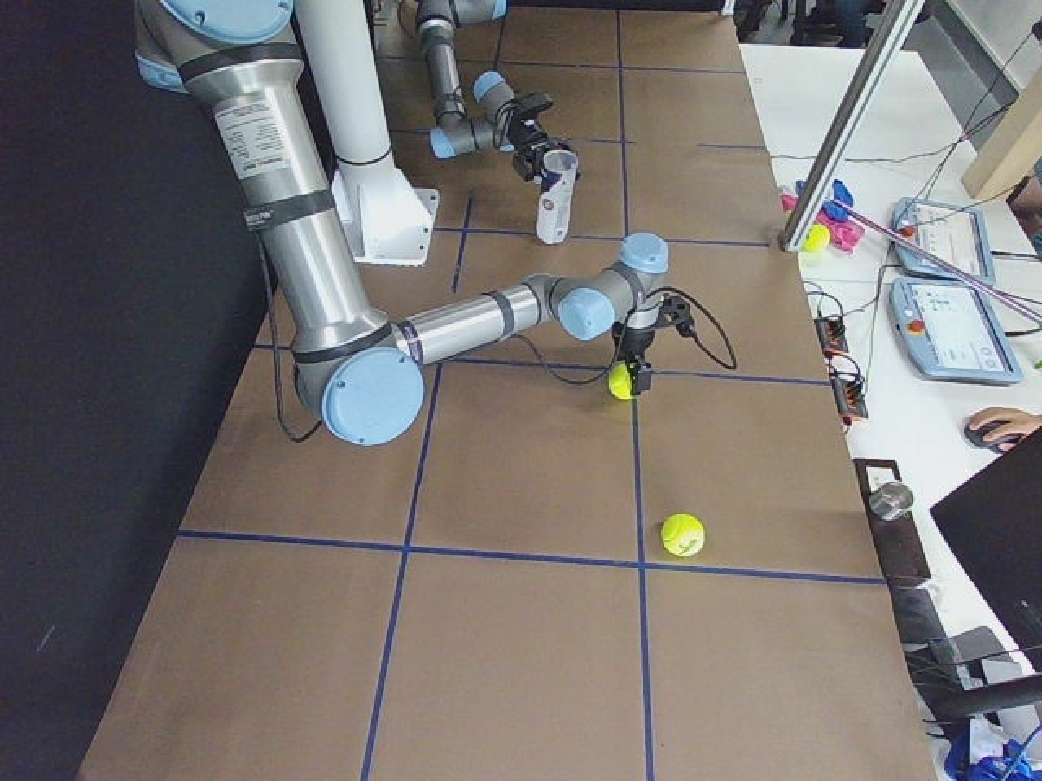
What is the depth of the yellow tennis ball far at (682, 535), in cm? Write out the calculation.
Opposite edges: (661, 535), (704, 535)
Actual size ~ 6.7 cm
Size in the image = 704 - 661 = 43 px
Focal length ~ 600 px
Depth = focal length * actual size / size in the image = 600 * 6.7 / 43 = 93.5 cm
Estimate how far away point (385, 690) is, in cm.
90.2
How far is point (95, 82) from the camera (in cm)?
85.0
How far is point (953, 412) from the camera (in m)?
1.303
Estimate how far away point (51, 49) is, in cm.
76.2
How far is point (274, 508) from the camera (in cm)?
106.5
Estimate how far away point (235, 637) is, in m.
0.946
